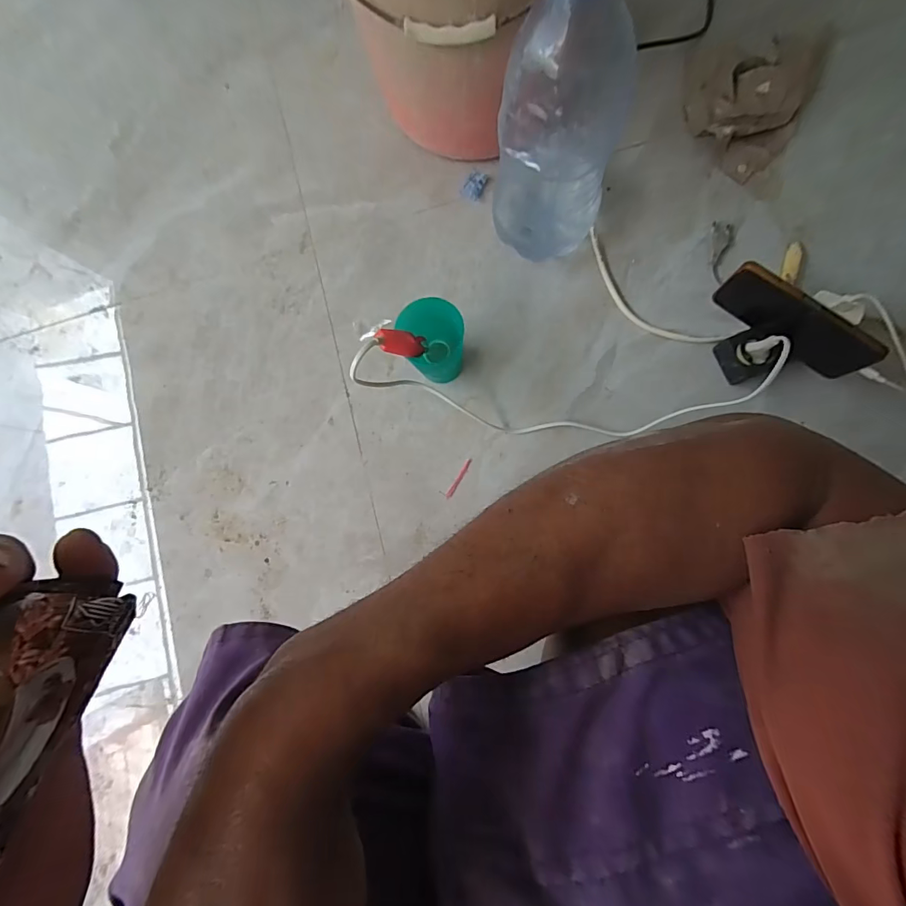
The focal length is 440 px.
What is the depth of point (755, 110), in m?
0.553
